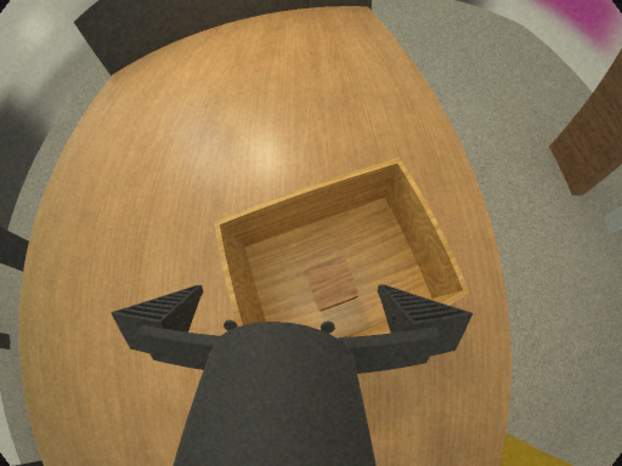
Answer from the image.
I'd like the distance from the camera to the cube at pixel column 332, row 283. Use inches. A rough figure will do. 6
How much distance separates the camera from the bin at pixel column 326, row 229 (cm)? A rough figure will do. 21
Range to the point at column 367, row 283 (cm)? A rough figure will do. 19
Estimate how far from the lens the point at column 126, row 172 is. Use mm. 275
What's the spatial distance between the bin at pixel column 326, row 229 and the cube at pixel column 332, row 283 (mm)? 60
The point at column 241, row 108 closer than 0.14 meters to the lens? No.
